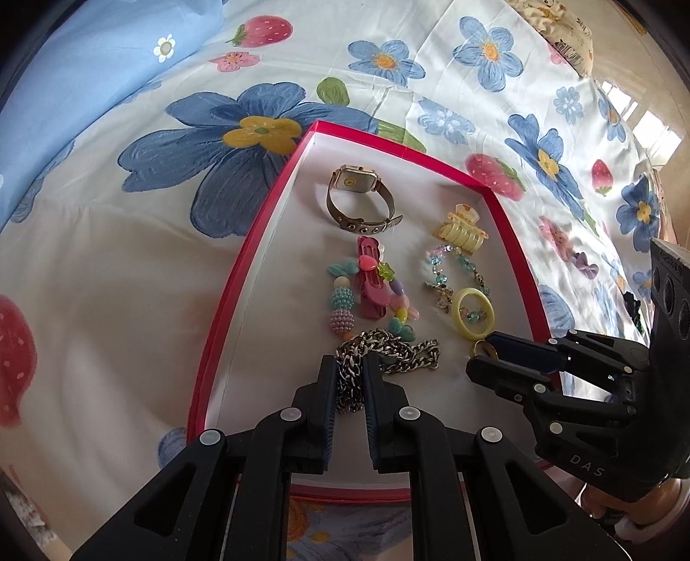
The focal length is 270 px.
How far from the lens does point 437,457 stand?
0.195ft

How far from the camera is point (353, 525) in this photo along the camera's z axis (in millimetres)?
89

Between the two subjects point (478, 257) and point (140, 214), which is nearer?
point (140, 214)

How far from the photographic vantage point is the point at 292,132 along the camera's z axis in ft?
0.788

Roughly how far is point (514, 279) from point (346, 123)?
25.4 centimetres

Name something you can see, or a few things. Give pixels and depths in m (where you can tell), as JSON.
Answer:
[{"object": "pastel bead bracelet", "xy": [371, 287]}, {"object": "red-rimmed box", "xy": [254, 241], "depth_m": 0.141}, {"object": "watch", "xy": [360, 196], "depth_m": 0.220}, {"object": "patterned cushion", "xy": [556, 30]}, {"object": "silver chain", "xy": [401, 351]}]

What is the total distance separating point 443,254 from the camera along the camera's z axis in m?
0.211

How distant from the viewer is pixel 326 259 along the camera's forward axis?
0.176m

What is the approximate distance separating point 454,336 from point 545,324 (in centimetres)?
8.2

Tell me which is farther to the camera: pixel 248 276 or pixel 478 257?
pixel 478 257

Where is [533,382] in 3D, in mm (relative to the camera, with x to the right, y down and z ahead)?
(100, 47, 114)

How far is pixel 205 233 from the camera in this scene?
0.164 meters

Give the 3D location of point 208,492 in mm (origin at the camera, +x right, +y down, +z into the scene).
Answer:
(-34, 49, 46)

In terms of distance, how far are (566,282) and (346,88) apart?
40.8cm

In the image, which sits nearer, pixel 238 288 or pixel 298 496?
pixel 298 496

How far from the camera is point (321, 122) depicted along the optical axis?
0.767 feet

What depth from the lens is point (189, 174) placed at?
0.183 meters

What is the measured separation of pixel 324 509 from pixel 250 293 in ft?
0.395
